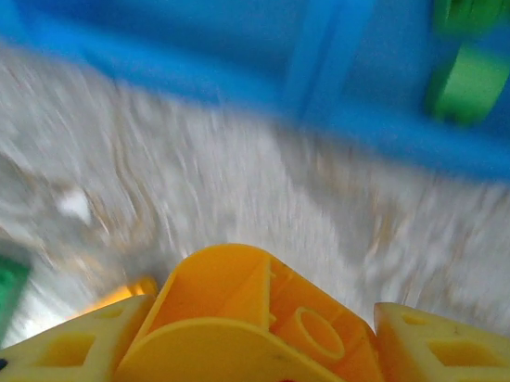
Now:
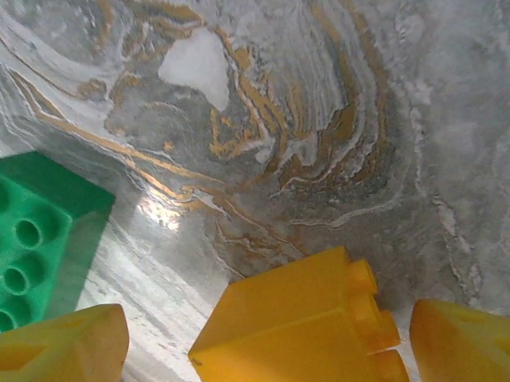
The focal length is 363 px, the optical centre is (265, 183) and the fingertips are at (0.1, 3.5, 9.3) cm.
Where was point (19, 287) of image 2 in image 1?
out of view
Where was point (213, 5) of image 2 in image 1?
[80, 178]
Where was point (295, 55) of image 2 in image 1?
[117, 199]
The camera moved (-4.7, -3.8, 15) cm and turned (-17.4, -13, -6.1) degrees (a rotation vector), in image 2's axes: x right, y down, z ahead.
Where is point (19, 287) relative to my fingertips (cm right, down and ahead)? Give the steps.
Match in image 1: out of view, so can't triangulate
Depth by eye ~ 10.0 cm
Right of the camera = (x - centre x) * depth / focal length = (19 - 265) * 10.0 / 363 = -6.8 cm
Down from the camera = (y - centre y) * depth / focal length = (287 - 183) * 10.0 / 363 = 2.9 cm
Offset = (right, down, depth) - fingertips = (-6.8, 2.9, 10.0) - (0.1, 3.5, 9.3) = (-6.9, -0.6, 0.7) cm
Between the fingers? no
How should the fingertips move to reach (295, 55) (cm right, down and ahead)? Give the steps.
Match in image 1: (117, 199)
Lens distortion: small
Corrected for the turn = (117, 199) rotated by (17.4, 13, 6.1) degrees = (208, 77)
Parallax in x = 208 - 295 = -87 px
Pixels from centre = 208 - 265 = -57 px
Depth = (focal length * move right - pixels from centre * move ahead) / parallax = (363 * (-4.7) - (-57) * 15) / (-87) = (-1706.1 - (-855)) / (-87) = -851.1 / (-87) = 9.8 cm
Right of the camera = (x - centre x) * depth / focal length = (295 - 265) * 9.8 / 363 = 0.8 cm
Down from the camera = (y - centre y) * depth / focal length = (55 - 183) * 9.8 / 363 = -3.5 cm
Offset = (right, down, depth) - fingertips = (0.8, -3.5, 9.8) - (0.1, 3.5, 9.3) = (0.7, -7.0, 0.5) cm
Between the fingers? no
